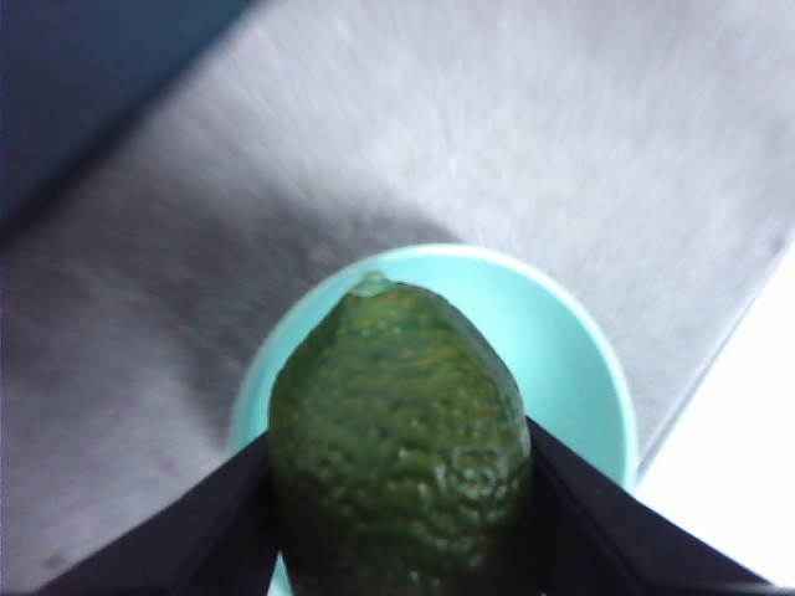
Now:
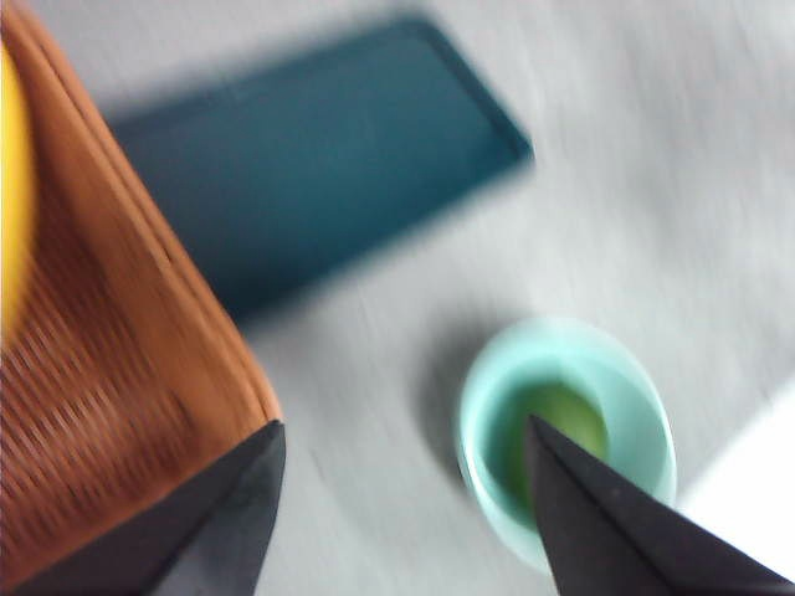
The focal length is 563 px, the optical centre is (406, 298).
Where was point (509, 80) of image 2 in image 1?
out of view
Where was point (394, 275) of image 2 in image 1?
[121, 189]
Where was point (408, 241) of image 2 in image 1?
[134, 120]
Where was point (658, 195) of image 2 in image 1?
out of view
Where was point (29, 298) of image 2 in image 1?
out of view
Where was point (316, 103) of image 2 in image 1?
out of view
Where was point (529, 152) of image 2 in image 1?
out of view
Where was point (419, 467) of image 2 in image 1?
hidden
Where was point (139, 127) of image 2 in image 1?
out of view
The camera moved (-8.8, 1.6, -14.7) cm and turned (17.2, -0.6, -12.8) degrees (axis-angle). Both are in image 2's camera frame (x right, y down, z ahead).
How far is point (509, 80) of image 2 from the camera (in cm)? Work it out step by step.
In image 1: out of view, so can't triangulate
Estimated depth ≈ 44.2 cm
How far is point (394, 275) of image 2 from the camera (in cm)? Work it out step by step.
In image 1: (121, 189)
Lens distortion: small
With the camera's turn undone = (121, 189) rotated by (-17.2, 0.6, 12.8) degrees = (148, 300)
Disparity in x = 148 − 394 = -246 px
Pixels from centre = 148 − 406 = -258 px
Depth = (focal length × move right − pixels from centre × move ahead) ÷ disparity = (563 × (-8.8) − (-258) × (-14.7)) ÷ (-246) = (-4954.4 − 3792.6) ÷ (-246) = -8747 ÷ (-246) = 35.6 cm
